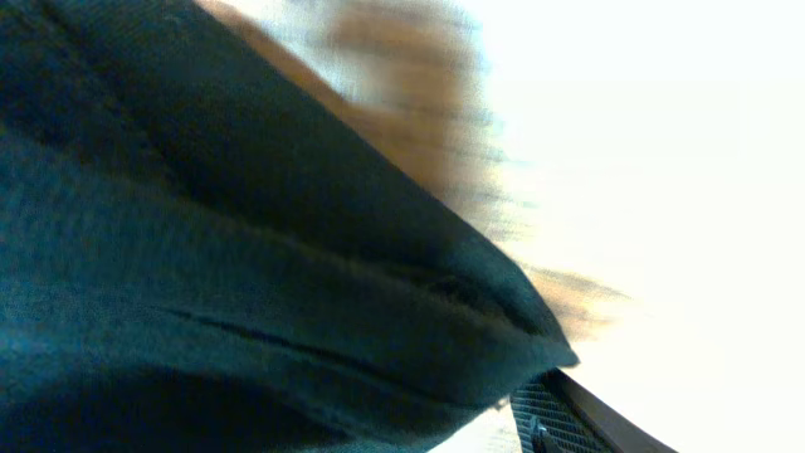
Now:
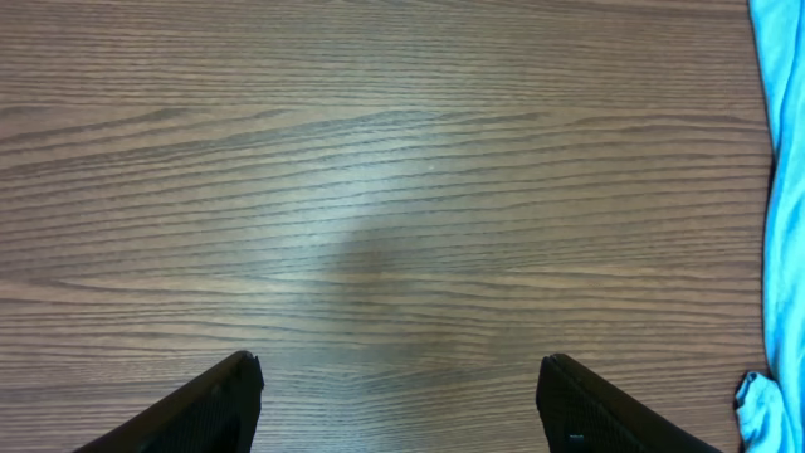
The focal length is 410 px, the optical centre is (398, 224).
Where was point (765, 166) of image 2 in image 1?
out of view
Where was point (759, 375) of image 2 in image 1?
out of view
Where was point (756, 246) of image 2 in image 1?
out of view
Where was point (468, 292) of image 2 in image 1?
out of view
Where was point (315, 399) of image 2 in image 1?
out of view
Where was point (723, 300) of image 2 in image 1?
out of view
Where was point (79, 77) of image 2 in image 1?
out of view
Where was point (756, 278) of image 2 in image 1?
out of view
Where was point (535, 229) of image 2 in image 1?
out of view
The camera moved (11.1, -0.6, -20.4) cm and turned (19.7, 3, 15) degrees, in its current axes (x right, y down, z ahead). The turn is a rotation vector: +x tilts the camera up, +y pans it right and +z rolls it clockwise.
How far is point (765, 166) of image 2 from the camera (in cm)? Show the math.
Match in image 1: out of view, so can't triangulate
Estimated depth ≈ 32.7 cm
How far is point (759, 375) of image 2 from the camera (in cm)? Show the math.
Match in image 1: out of view, so can't triangulate
Estimated depth ≈ 32.0 cm
